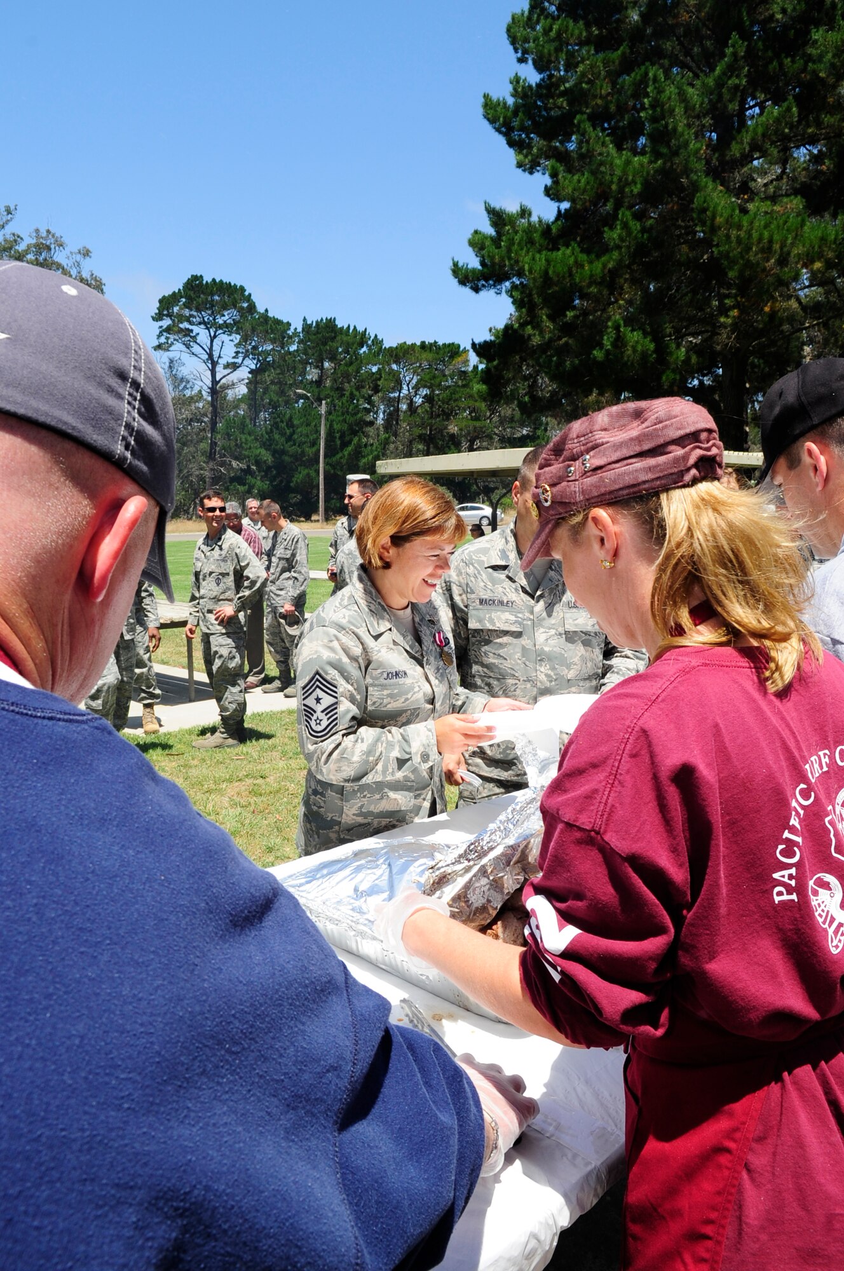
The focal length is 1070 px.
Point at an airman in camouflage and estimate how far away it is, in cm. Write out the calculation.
Pixel: (521, 634)
Opposite edges: (524, 784), (526, 456)
Apparent size = √((526 - 524)² + (784 - 456)²) = 328 px
Real size ≈ 90.1 cm
Distance from the camera = focal length × real size / apparent size = 1070 × 90.1 / 328 = 293.9 cm
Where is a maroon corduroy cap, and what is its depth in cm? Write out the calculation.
Pixel: (623, 459)
Opposite edges: (534, 499), (712, 421)
Apparent size = √((712 - 534)² + (499 - 421)²) = 194 px
Real size ≈ 25.0 cm
Distance from the camera = focal length × real size / apparent size = 1070 × 25.0 / 194 = 137.9 cm
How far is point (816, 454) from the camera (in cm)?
212.9
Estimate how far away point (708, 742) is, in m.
1.195
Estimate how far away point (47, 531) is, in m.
0.972
